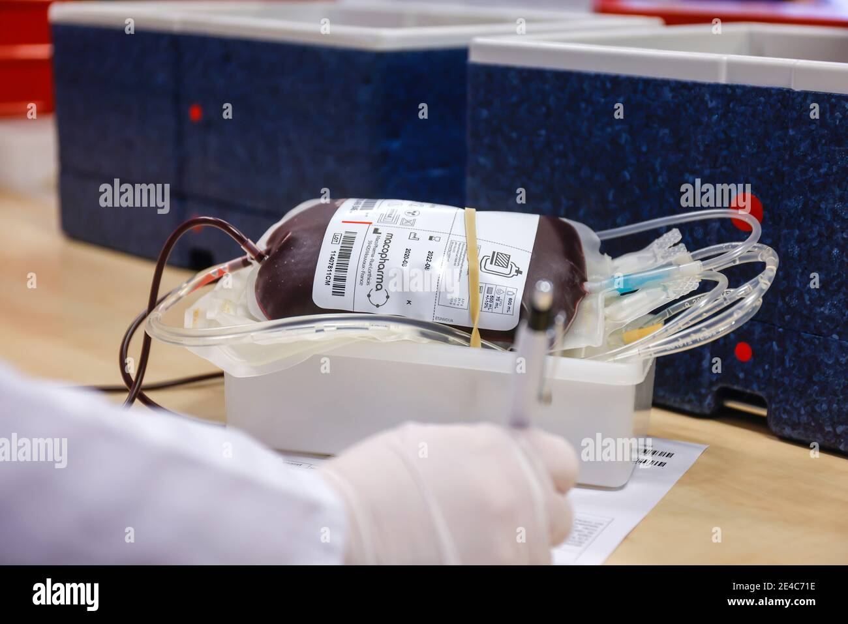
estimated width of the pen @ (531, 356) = 1.1 cm
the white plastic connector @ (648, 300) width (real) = 1.3 cm
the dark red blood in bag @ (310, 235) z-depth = 75.3 cm
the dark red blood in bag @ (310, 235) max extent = 16.8 cm
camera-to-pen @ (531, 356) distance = 58.0 cm
